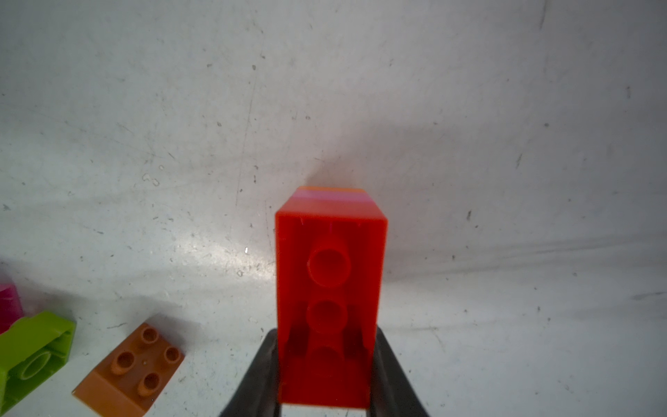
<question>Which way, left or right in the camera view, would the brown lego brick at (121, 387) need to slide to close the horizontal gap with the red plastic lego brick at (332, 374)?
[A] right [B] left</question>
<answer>[A]</answer>
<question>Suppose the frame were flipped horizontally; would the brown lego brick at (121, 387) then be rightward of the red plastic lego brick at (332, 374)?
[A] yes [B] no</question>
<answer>[A]</answer>
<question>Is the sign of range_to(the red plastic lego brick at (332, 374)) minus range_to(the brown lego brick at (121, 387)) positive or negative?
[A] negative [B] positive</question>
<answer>[A]</answer>
